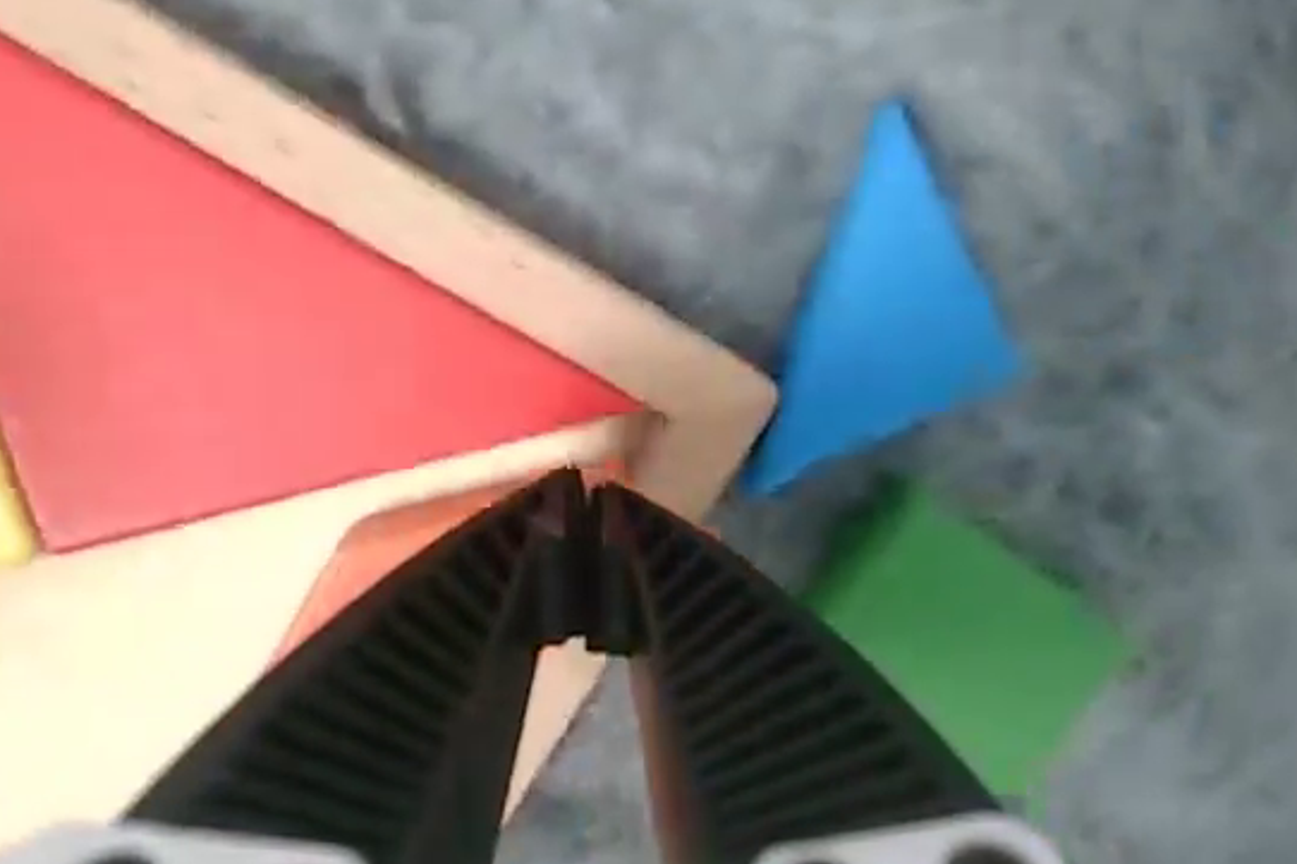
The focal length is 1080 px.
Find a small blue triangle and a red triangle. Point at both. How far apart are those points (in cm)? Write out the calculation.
Small blue triangle: pixel (900, 336), depth ≈ 12.2 cm
Red triangle: pixel (190, 348), depth ≈ 11.9 cm
Offset across the image ≈ 7.9 cm
Depth offset = 12.2 - 11.9 = 0.3 cm
Distance = √(offset across the image² + depth offset²) = √(7.9² + 0.3²) = 7.9 cm
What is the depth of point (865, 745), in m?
0.09
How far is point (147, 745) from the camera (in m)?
0.14
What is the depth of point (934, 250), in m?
0.12
